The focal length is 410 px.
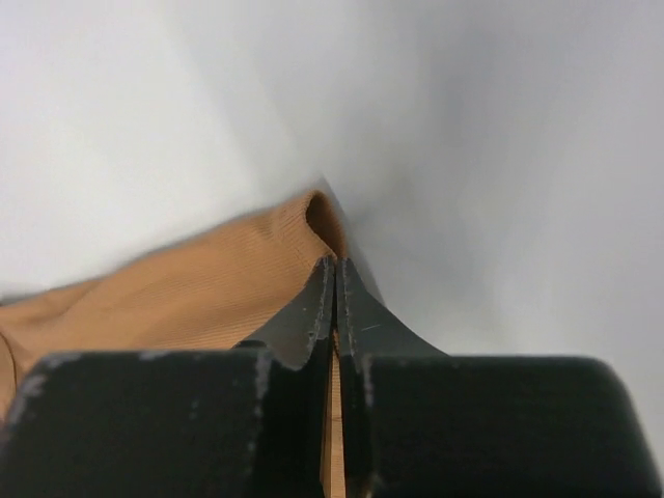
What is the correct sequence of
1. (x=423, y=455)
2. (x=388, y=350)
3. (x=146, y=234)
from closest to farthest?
1. (x=423, y=455)
2. (x=388, y=350)
3. (x=146, y=234)

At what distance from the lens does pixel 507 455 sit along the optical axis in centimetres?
3.3

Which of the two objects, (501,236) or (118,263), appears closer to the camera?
(501,236)

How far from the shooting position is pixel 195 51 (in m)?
0.201

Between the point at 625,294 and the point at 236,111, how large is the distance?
18.3 cm

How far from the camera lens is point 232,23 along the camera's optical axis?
18.9cm

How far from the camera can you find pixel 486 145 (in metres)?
0.156

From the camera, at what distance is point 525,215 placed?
155 millimetres

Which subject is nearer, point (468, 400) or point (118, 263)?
point (468, 400)

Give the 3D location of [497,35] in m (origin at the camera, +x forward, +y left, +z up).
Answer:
(0.145, -0.057, 0.072)

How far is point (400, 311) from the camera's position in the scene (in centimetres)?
19.0

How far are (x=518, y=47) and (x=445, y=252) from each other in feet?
0.263

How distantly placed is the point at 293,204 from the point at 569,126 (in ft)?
0.368

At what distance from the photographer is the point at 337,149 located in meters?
0.183

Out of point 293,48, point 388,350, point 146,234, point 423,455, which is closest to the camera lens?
point 423,455

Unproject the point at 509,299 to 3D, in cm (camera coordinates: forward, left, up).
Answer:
(16.7, -7.1, -2.4)

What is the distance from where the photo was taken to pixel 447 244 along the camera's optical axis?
0.564ft

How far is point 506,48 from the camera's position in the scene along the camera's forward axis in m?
0.145

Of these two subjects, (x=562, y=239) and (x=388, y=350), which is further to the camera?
(x=562, y=239)

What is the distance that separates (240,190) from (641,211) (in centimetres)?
17.1

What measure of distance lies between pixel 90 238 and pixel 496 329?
259 mm

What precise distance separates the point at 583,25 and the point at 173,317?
0.828ft

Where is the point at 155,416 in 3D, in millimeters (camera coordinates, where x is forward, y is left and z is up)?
(36, 16, -16)
